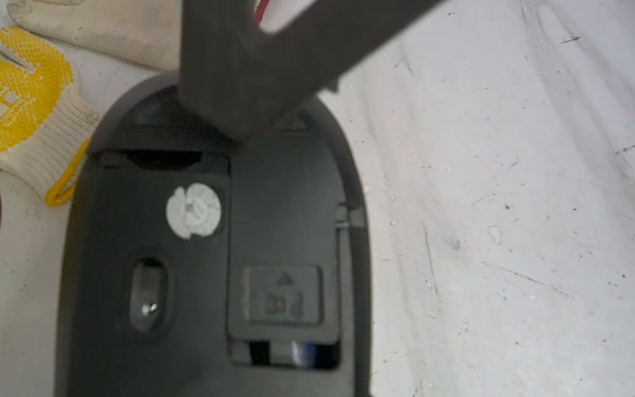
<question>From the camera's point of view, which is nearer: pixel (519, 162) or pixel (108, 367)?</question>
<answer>pixel (108, 367)</answer>
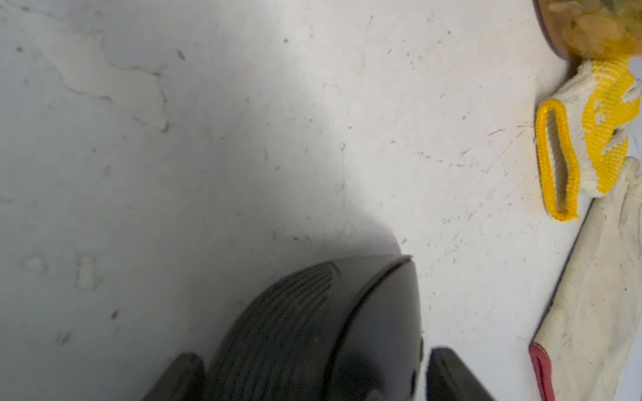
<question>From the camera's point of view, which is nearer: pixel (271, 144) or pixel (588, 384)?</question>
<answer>pixel (271, 144)</answer>
